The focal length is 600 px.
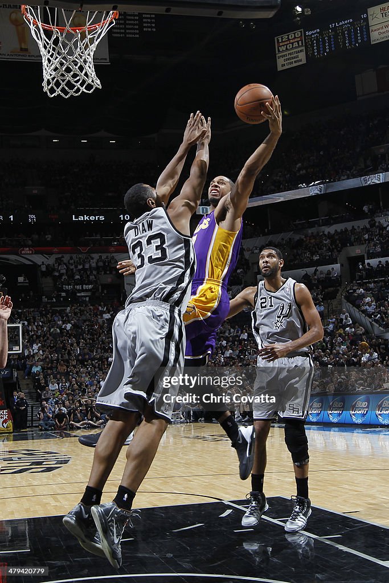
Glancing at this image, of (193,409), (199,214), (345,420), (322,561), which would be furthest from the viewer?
(199,214)

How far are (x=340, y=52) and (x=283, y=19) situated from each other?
9.67 ft

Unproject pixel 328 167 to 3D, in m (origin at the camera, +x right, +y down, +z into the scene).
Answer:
(6.21, -5.75, 27.67)

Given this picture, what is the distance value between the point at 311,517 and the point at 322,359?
1241 centimetres

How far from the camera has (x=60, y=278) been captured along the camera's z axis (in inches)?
1102

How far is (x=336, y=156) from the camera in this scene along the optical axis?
27.9 metres

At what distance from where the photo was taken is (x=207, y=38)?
24453mm

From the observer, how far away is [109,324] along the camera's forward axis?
24953 mm

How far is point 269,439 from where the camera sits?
1385cm

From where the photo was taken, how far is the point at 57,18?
15047mm

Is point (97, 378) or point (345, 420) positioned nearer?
point (345, 420)

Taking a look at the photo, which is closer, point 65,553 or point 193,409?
point 65,553

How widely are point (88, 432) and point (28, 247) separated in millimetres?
12577

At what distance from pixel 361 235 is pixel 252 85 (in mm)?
21484

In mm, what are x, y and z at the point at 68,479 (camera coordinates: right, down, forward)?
(-1900, 2829, 9008)

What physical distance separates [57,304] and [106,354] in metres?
5.22

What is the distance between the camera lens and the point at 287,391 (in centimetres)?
542

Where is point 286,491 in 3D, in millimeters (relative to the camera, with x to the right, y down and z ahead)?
(1091, 2376, 7133)

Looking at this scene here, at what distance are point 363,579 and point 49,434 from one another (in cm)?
1468

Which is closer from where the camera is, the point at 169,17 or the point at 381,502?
the point at 381,502

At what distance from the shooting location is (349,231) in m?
26.8

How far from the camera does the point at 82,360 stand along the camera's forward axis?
72.6 ft

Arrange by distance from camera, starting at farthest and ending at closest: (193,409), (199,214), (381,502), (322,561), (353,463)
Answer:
(199,214), (193,409), (353,463), (381,502), (322,561)
